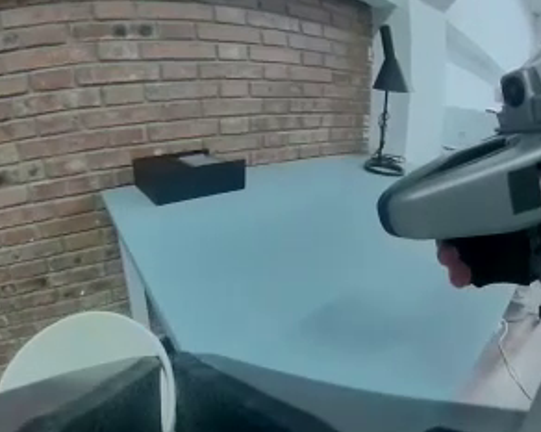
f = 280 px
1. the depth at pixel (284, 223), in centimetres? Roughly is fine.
58
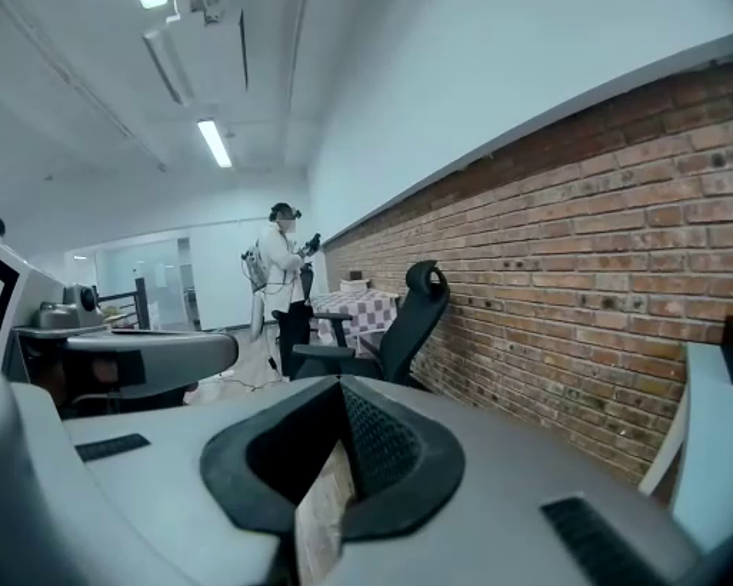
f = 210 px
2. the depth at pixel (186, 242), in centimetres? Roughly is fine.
317
